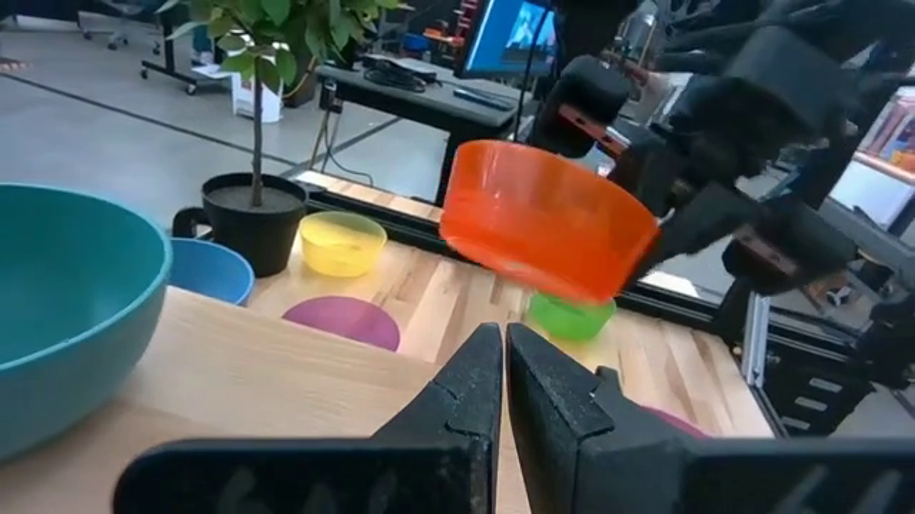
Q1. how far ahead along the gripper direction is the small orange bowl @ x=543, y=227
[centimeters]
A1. 10.5 cm

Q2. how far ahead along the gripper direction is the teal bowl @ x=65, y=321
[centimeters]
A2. 11.9 cm

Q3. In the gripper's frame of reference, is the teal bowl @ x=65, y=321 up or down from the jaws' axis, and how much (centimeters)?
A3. down: 5.8 cm

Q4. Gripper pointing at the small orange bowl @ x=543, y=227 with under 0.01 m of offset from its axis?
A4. nope

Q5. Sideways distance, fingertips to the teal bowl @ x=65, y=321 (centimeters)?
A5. left: 22.1 cm

